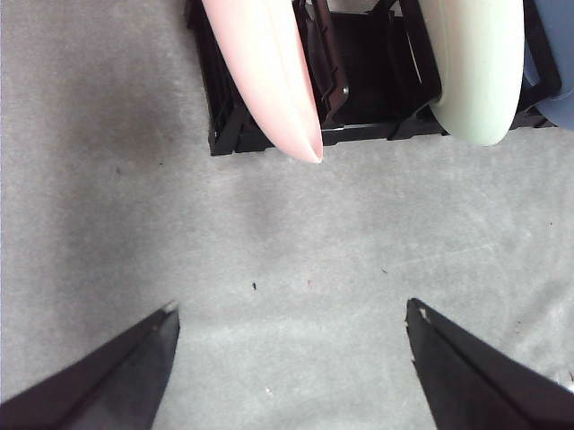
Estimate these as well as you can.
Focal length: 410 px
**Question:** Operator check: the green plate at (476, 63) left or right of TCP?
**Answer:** right

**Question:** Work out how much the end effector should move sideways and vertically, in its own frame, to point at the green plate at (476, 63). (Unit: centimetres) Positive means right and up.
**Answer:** 10.3, 7.1

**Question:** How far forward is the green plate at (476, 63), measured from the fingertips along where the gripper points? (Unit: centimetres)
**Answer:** 14.3

